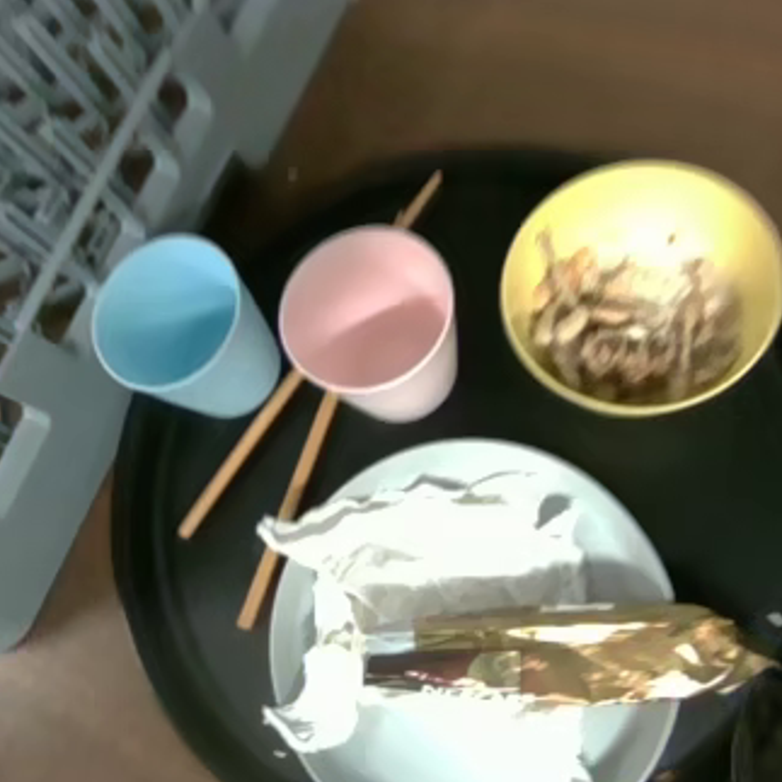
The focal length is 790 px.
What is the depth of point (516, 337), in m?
0.358
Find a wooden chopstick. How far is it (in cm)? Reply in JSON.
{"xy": [432, 185], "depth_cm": 43.7}
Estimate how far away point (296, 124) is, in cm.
48.7
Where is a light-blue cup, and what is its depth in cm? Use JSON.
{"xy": [185, 347], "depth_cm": 41.1}
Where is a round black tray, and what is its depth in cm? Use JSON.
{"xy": [734, 475], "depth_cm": 36.1}
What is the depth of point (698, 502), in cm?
36.2
